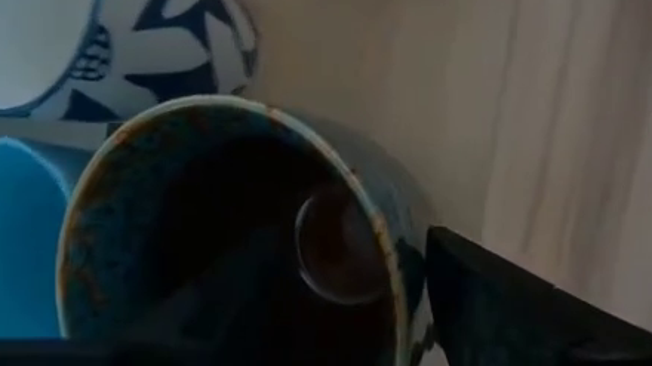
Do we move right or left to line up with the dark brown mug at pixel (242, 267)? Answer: left
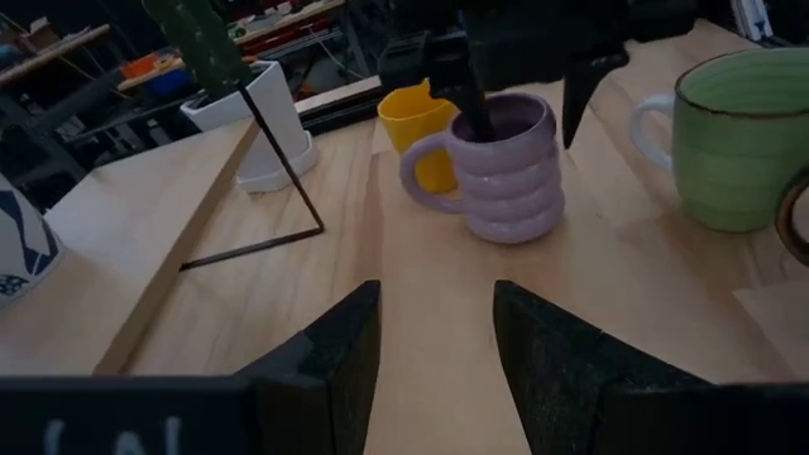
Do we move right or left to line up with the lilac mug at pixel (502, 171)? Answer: right
